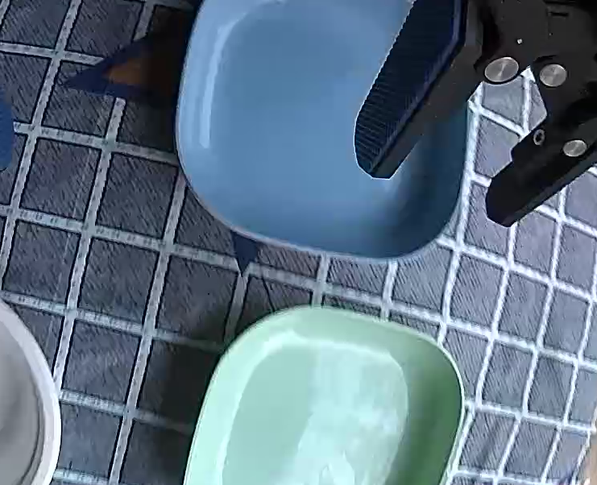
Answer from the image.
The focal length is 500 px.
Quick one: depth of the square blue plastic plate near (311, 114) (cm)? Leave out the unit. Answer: 27.1
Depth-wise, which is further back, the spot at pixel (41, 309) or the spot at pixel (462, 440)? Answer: spot at pixel (462, 440)
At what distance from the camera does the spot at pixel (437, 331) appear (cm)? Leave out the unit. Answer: 30.6
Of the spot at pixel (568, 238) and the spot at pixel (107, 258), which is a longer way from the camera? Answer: spot at pixel (568, 238)
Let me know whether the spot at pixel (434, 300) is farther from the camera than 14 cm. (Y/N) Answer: Y
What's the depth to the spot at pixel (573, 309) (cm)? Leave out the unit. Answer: 32.9
